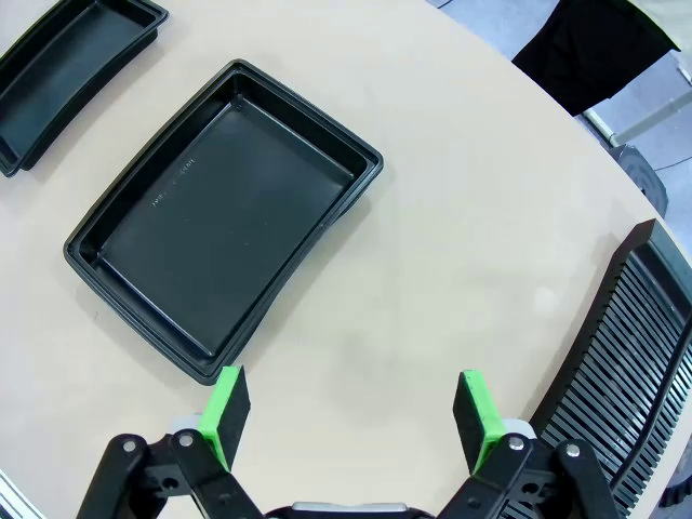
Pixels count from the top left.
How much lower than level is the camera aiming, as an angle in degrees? 77
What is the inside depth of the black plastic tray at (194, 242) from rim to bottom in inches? 1.2
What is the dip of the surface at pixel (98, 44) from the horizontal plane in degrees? 0
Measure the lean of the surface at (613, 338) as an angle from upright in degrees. 89
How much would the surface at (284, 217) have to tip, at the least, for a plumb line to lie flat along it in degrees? 89
